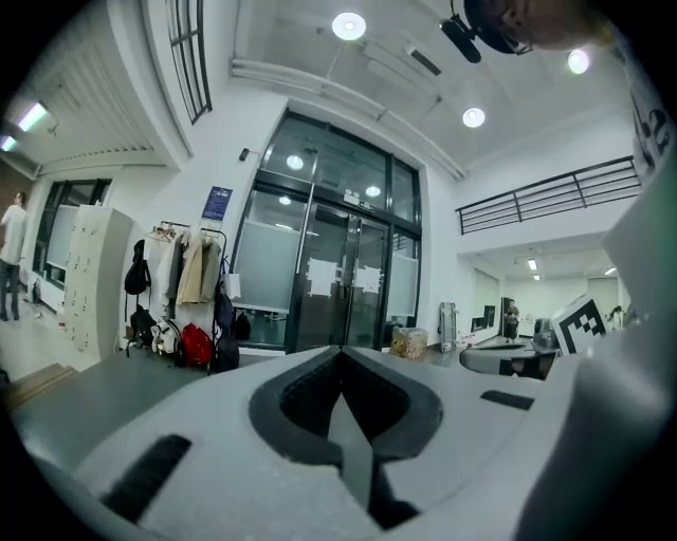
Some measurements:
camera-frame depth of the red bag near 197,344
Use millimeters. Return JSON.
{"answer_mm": 1198}
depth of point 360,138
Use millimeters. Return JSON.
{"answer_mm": 3220}
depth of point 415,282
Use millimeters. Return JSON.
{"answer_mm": 3487}
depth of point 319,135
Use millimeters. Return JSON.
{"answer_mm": 2853}
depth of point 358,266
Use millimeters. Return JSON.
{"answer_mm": 2866}
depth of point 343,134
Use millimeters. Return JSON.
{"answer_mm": 3099}
